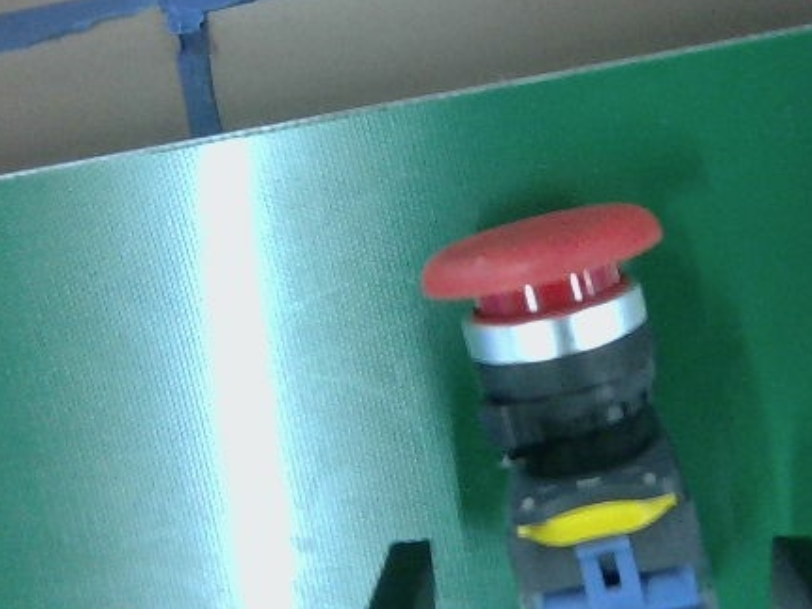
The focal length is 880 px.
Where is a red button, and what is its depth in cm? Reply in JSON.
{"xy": [554, 261], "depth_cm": 14.0}
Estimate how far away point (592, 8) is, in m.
0.222
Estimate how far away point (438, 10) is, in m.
0.224
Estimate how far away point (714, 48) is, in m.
0.155
